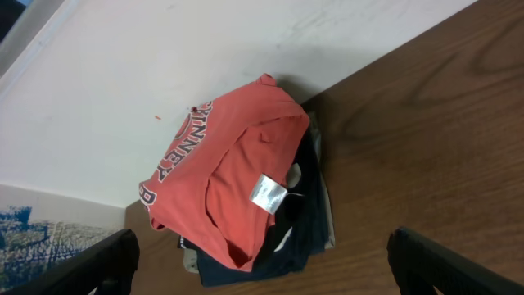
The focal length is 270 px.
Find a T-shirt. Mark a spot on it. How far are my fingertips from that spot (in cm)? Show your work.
Where the fingertips would meet: at (261, 241), depth ≈ 9.5 cm
T-shirt: at (235, 142), depth ≈ 32.6 cm
Ahead = object depth − fingertip depth = 32.6 − 9.5 = 23.1 cm
Right of the fingertips ≈ -3.4 cm
Down from the fingertips ≈ -3.9 cm
Total distance = √(ahead² + right² + down²) = √(23.1² + (-3.4)² + (-3.9)²) = 23.7 cm
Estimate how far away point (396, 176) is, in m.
0.379
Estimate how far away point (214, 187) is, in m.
0.318
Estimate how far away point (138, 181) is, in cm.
64.1
